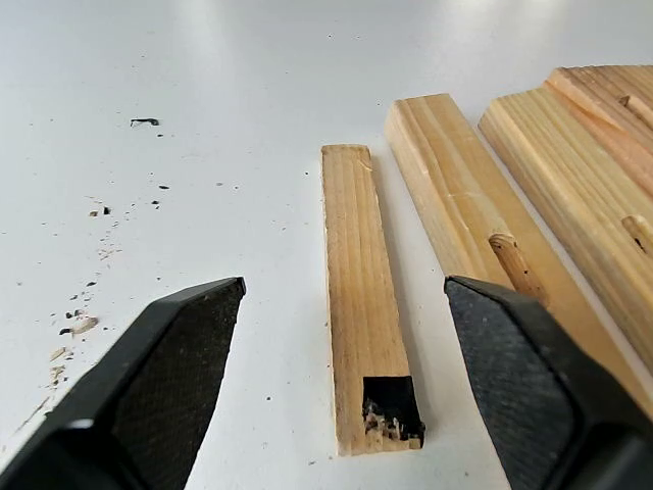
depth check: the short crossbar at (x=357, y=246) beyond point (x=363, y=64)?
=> No.
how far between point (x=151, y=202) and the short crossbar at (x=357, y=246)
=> 9.6 centimetres.
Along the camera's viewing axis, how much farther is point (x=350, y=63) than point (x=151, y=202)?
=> 7.3 centimetres.
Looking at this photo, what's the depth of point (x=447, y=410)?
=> 10.1 centimetres.
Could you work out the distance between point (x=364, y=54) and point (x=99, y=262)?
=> 21.3 centimetres.
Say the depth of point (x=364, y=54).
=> 22.3 centimetres.
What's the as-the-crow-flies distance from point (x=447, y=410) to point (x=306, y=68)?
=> 21.4 centimetres.
